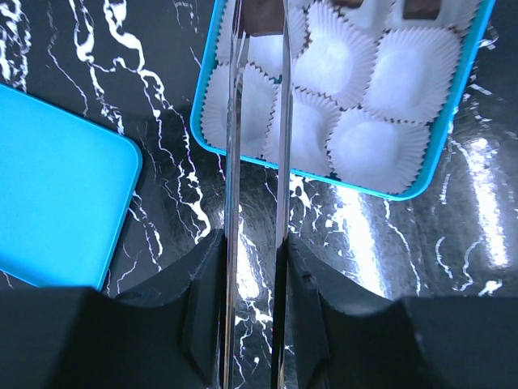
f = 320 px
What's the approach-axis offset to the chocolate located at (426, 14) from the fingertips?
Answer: 18.0 centimetres
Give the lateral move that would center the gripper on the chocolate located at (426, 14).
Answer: right: 12.8 centimetres
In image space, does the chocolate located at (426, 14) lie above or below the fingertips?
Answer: above
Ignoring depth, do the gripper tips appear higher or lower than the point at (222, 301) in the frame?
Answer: higher
